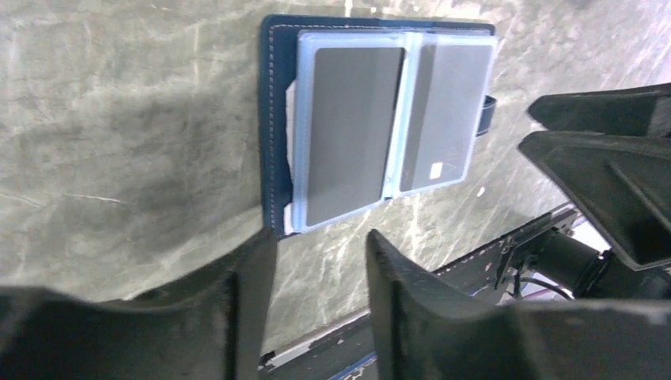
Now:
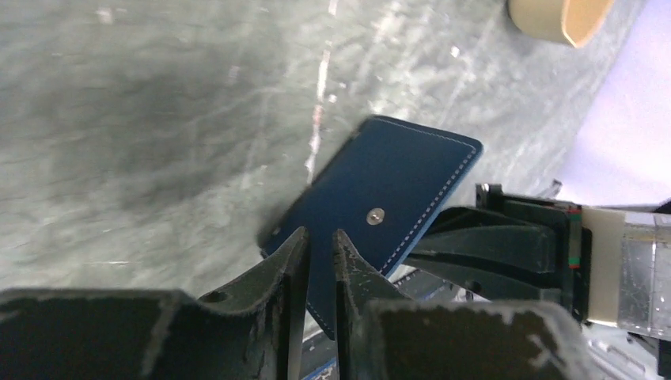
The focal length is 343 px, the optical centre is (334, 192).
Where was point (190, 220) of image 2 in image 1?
[195, 155]
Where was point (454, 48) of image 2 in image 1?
out of view
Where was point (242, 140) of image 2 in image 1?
[256, 60]
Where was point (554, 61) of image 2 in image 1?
[614, 21]
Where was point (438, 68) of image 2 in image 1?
[483, 7]
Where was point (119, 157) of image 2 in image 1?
[107, 57]
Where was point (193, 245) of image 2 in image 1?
[200, 189]
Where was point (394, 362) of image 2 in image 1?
on the gripper
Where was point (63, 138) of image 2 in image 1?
[34, 16]
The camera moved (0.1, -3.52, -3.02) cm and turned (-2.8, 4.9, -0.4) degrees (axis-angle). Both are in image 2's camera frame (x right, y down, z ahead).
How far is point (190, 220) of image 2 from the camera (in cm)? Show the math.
In image 1: (195, 155)
Lens distortion: small
Corrected for the turn = (195, 155) rotated by (2.8, -4.9, 0.4) degrees = (159, 135)
Parallax in y = 135 − 220 = -85 px
Pixels from centre = 135 − 192 = -57 px
Depth = (focal length × move down − pixels from centre × move ahead) / parallax = (343 × (-3.52) − (-57) × (-3.02)) / (-85) = (-1207.36 − 172.14) / (-85) = -1379.5 / (-85) = 16.2 cm
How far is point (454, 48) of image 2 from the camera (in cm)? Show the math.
In image 1: out of view, so can't triangulate
Estimated depth ≈ 23.6 cm
